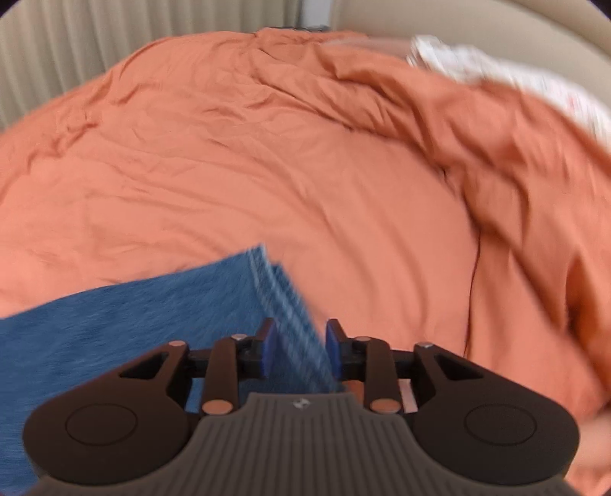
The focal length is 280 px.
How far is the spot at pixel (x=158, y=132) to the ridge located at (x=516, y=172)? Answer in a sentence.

The vector from the spot at pixel (x=158, y=132) to the ridge located at (x=516, y=172) has a length of 53.0 centimetres.

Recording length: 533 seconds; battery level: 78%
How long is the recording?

533 seconds

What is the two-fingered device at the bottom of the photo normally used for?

Gripping and picking things up

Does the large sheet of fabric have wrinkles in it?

Yes, it does

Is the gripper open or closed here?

Open

